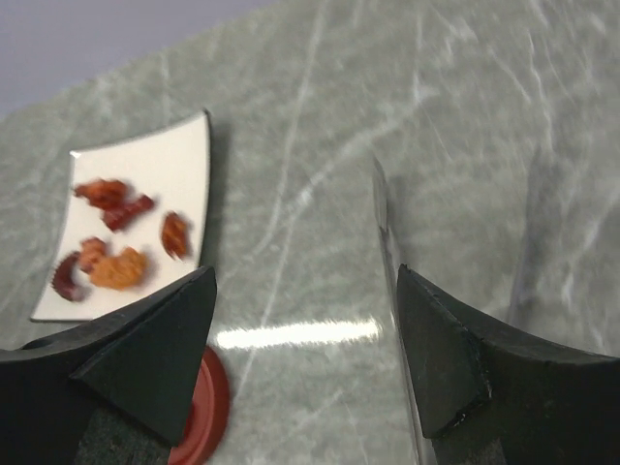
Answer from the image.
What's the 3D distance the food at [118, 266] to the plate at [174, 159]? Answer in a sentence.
The distance is about 12.7 cm.
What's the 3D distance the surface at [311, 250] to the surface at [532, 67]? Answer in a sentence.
The distance is about 23.7 cm.
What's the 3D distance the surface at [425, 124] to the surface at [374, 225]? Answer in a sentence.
The distance is about 9.9 cm.
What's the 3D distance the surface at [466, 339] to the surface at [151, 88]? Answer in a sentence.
The distance is about 52.7 cm.
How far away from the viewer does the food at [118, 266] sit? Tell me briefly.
Depth: 36.0 cm.
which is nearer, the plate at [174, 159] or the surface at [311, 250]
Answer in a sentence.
The surface at [311, 250] is closer to the camera.
